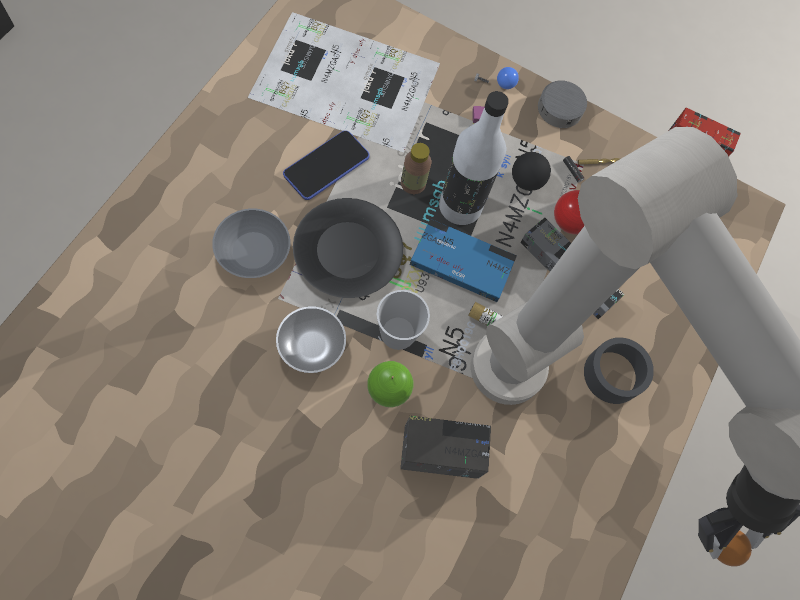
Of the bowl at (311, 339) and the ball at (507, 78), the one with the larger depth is the ball.
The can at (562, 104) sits 135 cm from the camera.
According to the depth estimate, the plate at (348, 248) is 124 cm from the camera.
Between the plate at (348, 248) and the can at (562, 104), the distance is 48 cm.
